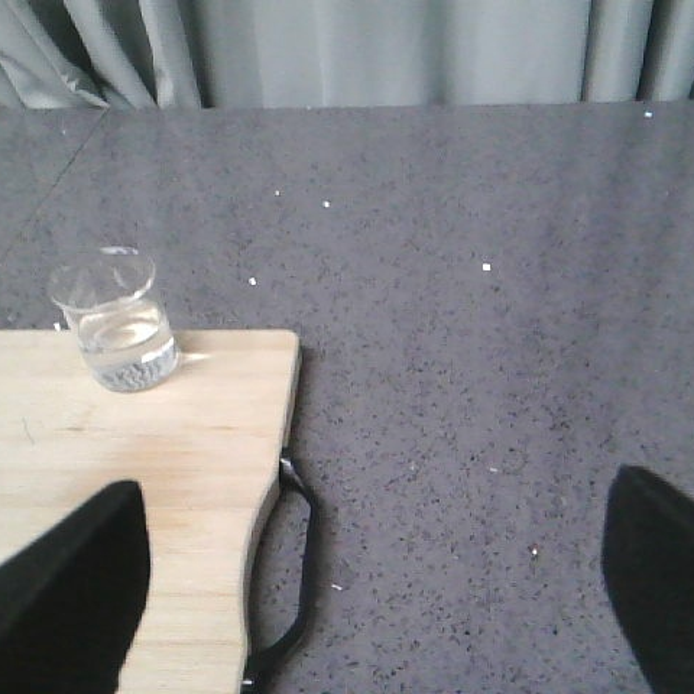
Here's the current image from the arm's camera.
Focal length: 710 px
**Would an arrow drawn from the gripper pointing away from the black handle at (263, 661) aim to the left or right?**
right

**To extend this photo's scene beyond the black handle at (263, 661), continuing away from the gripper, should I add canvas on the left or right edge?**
left

